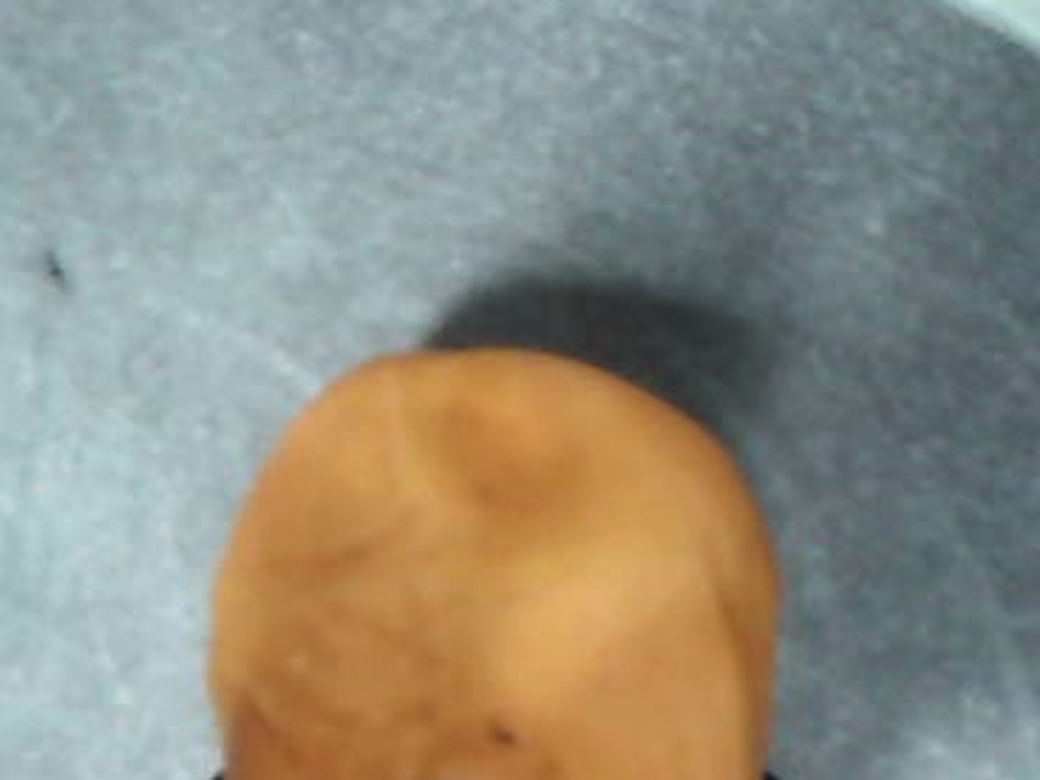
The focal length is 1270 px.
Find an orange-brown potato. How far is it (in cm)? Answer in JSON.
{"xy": [497, 582], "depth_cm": 9.5}
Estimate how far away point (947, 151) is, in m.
0.13
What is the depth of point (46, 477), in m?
0.15
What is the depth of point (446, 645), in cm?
9.4
